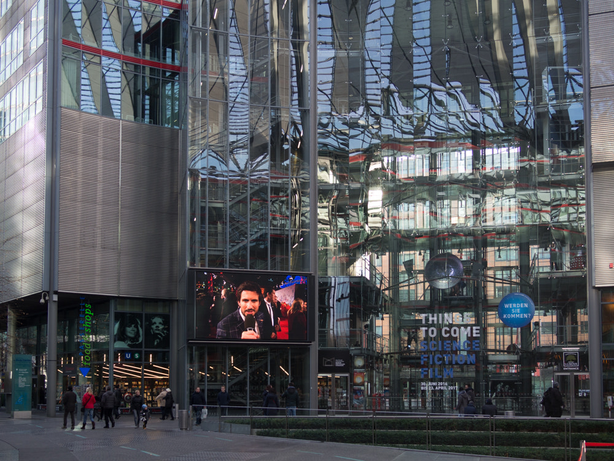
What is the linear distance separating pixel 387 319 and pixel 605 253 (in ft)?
34.1

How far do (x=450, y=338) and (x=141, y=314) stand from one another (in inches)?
603

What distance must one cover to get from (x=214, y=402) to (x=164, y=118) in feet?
50.1

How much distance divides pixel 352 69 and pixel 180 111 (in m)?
8.95

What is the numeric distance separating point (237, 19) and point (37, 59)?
10.5 metres

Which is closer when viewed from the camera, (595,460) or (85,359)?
(595,460)

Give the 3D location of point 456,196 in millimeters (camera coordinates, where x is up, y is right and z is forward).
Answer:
(1663, 7296, 39625)

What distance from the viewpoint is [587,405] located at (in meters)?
35.2

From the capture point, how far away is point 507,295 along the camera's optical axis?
37.1 meters

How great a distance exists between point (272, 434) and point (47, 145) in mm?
20720

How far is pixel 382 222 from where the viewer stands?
131 ft

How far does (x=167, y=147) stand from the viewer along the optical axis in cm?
4147

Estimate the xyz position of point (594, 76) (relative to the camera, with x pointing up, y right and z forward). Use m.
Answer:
(6.72, 12.55, 35.50)

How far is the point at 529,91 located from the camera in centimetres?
3916

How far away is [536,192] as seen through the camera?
127ft

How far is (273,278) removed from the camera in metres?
35.6

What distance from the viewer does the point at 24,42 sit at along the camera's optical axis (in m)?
42.1

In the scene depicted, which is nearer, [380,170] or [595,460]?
[595,460]

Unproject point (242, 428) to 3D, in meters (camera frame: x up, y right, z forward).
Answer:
(-6.10, -1.98, 25.03)

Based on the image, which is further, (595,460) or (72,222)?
(72,222)

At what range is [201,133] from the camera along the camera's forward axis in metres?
36.0
